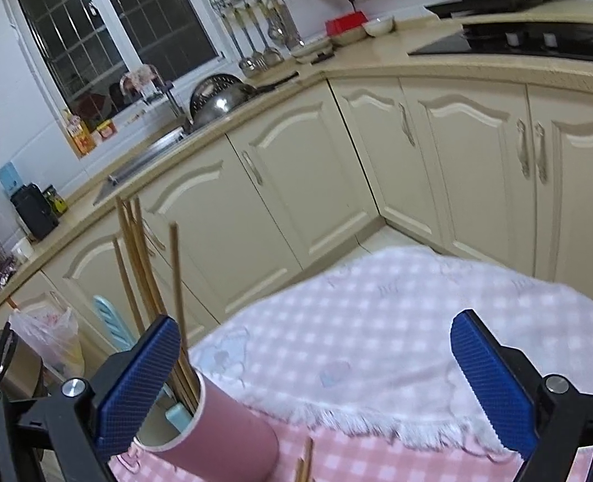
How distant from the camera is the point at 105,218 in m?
1.033

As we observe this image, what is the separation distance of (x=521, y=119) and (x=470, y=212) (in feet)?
1.299

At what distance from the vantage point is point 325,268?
1506 mm

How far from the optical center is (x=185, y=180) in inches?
43.50

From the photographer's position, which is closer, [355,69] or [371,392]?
[371,392]

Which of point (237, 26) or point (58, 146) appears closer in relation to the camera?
point (58, 146)

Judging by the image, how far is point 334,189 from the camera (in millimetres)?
1369

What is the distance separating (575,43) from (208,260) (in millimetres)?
1312

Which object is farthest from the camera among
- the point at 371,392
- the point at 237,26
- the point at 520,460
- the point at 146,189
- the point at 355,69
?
the point at 237,26

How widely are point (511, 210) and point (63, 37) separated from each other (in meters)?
1.997

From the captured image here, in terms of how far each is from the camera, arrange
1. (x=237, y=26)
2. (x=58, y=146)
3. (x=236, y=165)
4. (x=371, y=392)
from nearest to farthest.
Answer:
(x=371, y=392)
(x=236, y=165)
(x=58, y=146)
(x=237, y=26)

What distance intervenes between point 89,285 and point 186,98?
98.5 cm

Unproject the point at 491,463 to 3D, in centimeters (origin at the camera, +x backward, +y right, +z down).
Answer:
(-17.8, 13.7, 16.6)

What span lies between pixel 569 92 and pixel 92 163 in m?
1.805

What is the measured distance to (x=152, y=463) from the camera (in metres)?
0.295

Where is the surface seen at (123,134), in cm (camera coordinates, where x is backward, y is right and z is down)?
(-145.7, -85.6, -50.3)

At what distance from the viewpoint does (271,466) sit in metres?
0.252

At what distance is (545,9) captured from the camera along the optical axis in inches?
18.82

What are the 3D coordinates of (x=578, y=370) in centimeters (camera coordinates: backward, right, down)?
(-18.5, 21.9, 10.9)

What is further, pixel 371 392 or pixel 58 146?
pixel 58 146

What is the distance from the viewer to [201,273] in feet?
4.143

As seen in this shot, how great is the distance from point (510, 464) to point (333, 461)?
0.141 m

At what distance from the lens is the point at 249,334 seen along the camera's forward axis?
397mm
